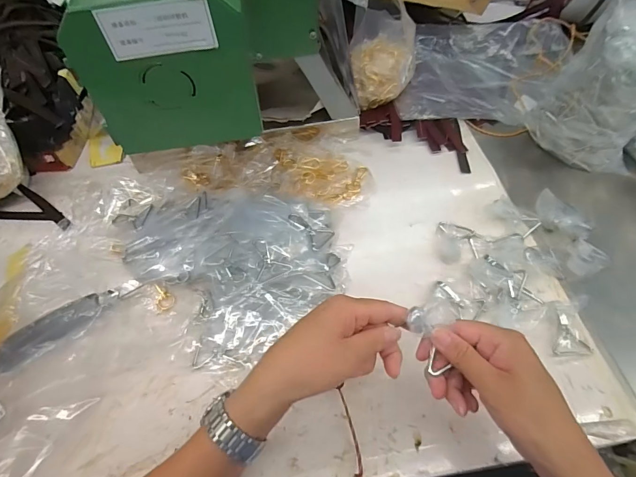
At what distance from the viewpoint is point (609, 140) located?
53.4 cm

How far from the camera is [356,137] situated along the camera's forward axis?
2.002ft

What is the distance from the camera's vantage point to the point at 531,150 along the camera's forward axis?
0.637m

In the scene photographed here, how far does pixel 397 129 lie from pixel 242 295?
1.219 ft

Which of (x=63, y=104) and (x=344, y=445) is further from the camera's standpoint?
(x=63, y=104)

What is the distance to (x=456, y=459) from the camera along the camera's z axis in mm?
381

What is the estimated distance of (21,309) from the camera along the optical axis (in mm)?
369

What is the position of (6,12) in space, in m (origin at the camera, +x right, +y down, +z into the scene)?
(-0.619, -0.449, 0.707)

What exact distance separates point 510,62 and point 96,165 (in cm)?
76.8

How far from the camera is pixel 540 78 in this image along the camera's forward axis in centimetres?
69.3

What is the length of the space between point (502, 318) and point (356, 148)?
326mm

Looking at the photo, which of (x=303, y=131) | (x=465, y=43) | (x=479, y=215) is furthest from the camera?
(x=465, y=43)

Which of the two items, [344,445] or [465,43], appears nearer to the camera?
[344,445]

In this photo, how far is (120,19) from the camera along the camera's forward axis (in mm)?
286

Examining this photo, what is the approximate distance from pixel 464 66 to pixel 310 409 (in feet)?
2.172

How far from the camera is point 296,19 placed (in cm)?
45.4

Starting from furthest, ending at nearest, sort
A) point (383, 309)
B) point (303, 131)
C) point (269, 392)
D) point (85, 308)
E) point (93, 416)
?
1. point (303, 131)
2. point (85, 308)
3. point (93, 416)
4. point (383, 309)
5. point (269, 392)

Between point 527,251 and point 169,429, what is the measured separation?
47.0cm

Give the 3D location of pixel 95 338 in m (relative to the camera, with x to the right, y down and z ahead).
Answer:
(-0.271, 0.122, 0.437)

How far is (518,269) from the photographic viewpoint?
46.9cm

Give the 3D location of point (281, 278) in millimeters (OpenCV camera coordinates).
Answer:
(-44, 48, 441)

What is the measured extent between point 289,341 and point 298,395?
0.146ft

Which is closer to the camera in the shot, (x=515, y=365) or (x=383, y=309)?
(x=515, y=365)
